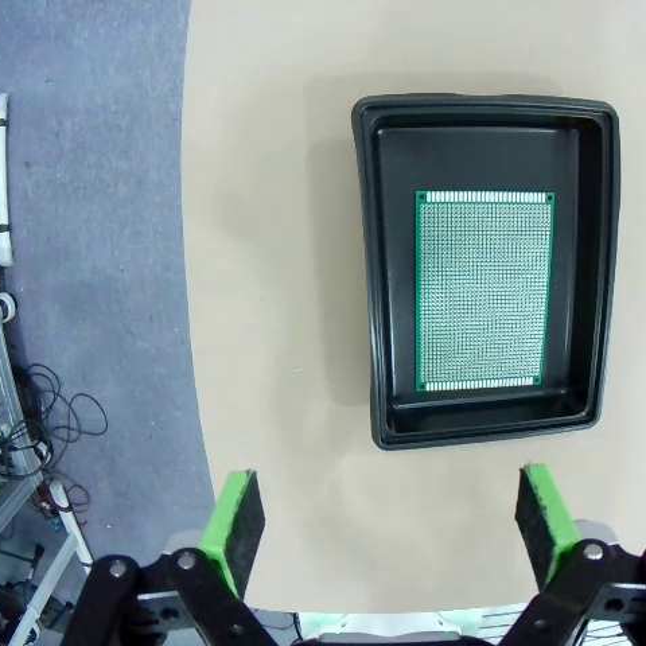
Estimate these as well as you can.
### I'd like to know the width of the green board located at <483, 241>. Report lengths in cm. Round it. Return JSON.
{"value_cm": 8}

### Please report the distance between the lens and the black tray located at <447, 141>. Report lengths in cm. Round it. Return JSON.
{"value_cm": 24}

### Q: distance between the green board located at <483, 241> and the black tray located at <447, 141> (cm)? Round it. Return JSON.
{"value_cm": 6}

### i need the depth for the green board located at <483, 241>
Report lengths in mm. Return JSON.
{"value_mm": 264}

